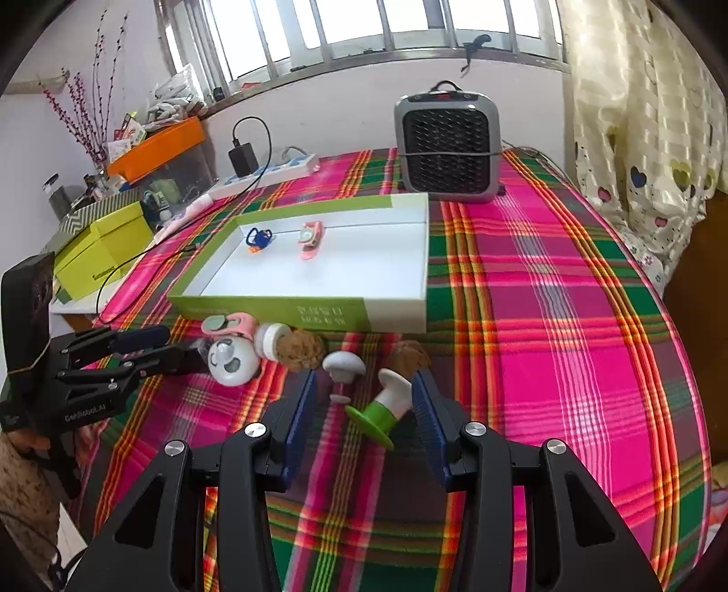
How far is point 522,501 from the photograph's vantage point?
100 mm

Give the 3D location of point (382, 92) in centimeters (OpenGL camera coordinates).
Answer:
(4.4, 45.8, -47.6)

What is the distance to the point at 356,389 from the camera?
169 millimetres

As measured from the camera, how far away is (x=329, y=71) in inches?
17.80

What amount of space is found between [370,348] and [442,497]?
10.6 centimetres

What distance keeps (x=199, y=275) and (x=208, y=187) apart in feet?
1.687

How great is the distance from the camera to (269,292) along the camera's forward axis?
9.90 inches

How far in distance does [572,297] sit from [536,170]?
1.004 feet

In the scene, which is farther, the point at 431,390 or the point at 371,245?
the point at 371,245

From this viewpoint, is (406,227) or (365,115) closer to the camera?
(406,227)

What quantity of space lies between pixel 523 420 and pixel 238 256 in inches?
12.75

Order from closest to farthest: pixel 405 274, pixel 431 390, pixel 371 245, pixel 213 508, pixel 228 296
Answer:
pixel 431 390 → pixel 213 508 → pixel 228 296 → pixel 405 274 → pixel 371 245

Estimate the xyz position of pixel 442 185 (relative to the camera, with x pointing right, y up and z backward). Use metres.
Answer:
(0.089, 0.133, -0.283)

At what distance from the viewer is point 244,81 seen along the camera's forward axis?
53.5 centimetres

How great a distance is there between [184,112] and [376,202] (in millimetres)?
591

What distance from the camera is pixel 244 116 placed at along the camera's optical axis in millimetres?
538

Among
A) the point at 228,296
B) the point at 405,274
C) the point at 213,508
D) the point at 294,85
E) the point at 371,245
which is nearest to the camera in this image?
the point at 213,508

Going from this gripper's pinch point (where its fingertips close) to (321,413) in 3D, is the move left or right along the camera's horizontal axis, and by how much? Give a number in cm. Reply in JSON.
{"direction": "left", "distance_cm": 2.6}

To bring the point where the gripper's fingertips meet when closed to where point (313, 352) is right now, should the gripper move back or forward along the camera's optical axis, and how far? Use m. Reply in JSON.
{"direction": "forward", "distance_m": 0.043}

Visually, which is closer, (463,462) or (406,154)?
(463,462)

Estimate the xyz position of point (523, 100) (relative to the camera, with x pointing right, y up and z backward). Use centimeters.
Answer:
(35.2, 44.6, -41.2)

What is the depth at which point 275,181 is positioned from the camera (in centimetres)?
47.6

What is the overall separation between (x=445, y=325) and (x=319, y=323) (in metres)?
0.089

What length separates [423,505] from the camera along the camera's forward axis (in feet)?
0.372

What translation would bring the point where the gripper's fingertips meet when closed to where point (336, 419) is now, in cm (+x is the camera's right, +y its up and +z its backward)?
(-1.6, -3.1, -2.8)

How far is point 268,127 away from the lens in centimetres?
56.0

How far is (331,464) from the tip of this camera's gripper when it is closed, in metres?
0.056
